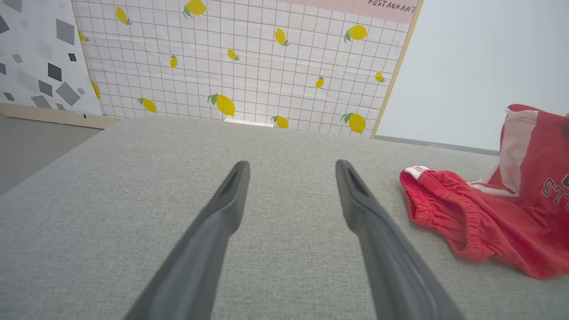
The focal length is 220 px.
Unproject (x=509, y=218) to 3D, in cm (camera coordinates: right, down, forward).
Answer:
(25.8, 7.6, 23.5)

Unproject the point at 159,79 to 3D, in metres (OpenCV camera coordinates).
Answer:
(-0.506, -0.297, 0.881)

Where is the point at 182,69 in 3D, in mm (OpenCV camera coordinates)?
(-405, -329, 861)

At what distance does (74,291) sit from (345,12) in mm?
930

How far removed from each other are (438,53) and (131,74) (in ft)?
4.371

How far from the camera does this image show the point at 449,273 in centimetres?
21.0

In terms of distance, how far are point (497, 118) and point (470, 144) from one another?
0.179 metres

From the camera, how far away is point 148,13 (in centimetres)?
75.9

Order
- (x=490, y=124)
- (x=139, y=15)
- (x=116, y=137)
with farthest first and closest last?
(x=490, y=124), (x=139, y=15), (x=116, y=137)

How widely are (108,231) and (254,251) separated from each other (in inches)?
5.70

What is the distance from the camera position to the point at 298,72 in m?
0.862

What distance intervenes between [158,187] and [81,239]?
86mm

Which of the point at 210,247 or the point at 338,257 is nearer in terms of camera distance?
the point at 210,247

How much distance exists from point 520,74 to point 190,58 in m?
1.528

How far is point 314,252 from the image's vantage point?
8.36 inches

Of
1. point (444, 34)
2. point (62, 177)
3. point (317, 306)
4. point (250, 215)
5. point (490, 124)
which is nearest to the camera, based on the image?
point (317, 306)

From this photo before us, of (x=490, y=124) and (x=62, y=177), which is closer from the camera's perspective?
(x=62, y=177)

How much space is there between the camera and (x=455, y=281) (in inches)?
8.00

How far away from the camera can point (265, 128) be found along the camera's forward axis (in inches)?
17.87

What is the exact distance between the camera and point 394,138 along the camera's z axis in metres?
1.184

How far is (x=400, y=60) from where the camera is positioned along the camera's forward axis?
2.734 feet

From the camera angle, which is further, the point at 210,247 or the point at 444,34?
the point at 444,34

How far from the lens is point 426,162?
397mm
